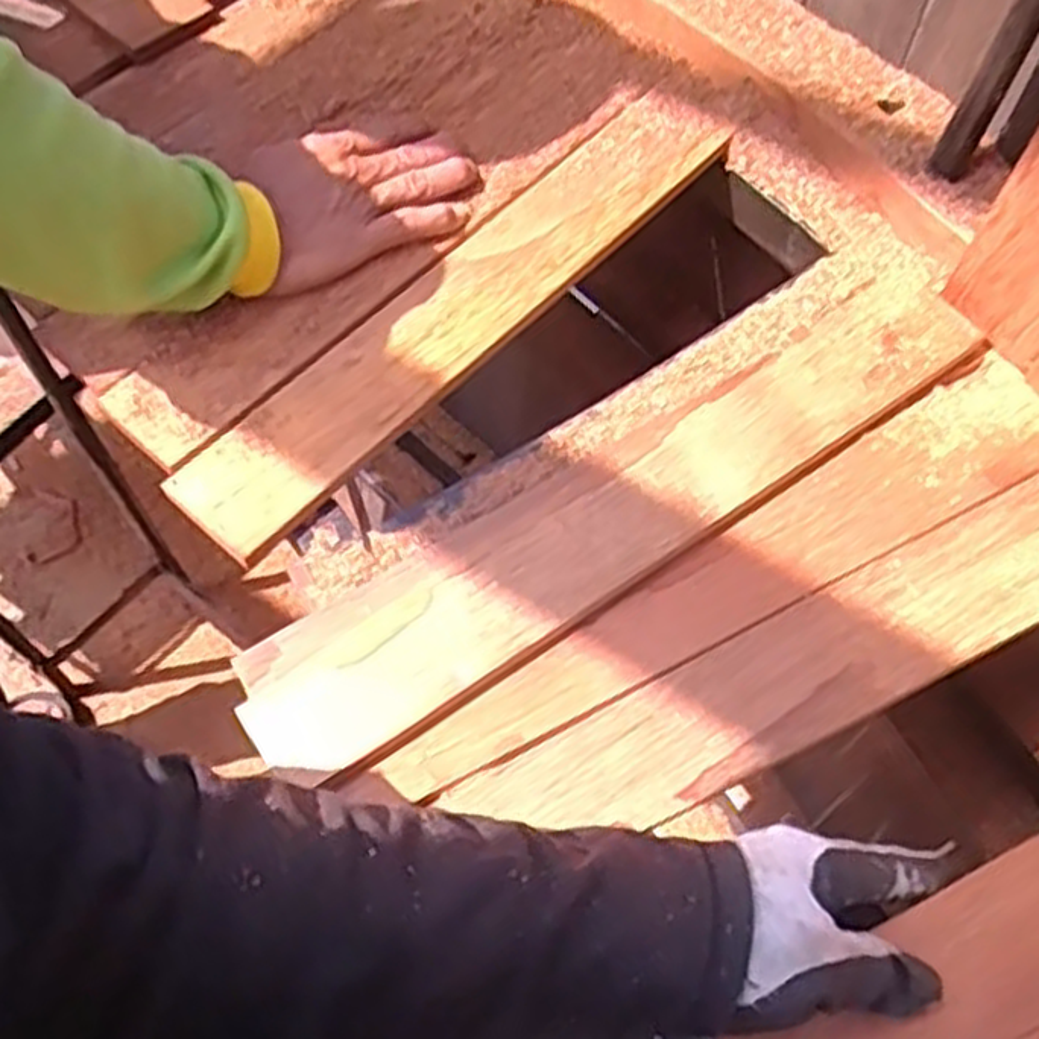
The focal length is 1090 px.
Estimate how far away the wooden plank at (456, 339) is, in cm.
61.9
